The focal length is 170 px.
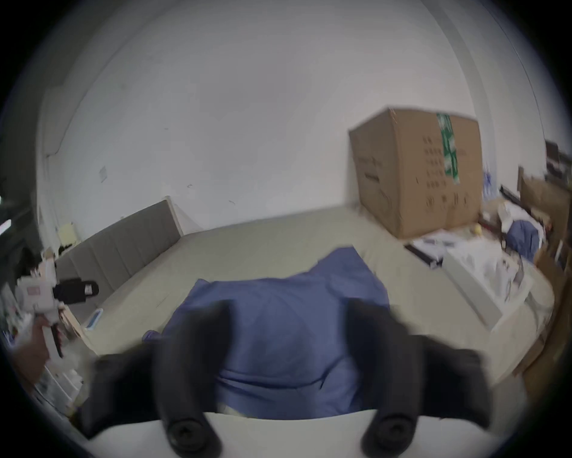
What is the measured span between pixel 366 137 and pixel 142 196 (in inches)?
77.17

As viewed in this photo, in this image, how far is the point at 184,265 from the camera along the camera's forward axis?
2.723 ft

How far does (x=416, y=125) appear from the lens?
1.385 ft

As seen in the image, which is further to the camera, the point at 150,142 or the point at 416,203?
the point at 150,142

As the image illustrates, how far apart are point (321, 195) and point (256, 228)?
0.504 metres

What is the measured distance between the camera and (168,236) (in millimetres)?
1201

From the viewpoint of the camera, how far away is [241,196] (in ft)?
4.053

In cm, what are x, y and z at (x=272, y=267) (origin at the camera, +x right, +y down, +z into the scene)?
(-5.2, 14.8, 65.0)

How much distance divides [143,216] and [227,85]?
113.3 cm

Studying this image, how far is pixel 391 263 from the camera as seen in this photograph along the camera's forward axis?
495 millimetres

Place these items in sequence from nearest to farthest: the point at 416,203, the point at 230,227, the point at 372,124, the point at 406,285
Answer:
the point at 406,285
the point at 416,203
the point at 372,124
the point at 230,227

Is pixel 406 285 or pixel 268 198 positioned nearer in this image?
pixel 406 285

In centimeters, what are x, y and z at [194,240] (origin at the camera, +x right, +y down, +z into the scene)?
(-71.7, 8.8, 122.8)

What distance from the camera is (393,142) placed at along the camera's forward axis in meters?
0.484

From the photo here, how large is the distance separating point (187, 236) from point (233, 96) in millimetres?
1220

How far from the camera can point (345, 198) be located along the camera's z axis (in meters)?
1.162

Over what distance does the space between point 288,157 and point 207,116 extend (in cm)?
70.2

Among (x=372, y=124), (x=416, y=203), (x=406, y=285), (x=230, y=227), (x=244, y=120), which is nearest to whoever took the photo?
(x=406, y=285)

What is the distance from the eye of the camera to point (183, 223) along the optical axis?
1.383 meters

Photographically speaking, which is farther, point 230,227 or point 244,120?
point 230,227

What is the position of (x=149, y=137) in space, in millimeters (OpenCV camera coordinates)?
(-1248, -833, 1088)

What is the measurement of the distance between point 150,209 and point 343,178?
145.6 centimetres

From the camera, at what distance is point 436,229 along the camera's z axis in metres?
0.552
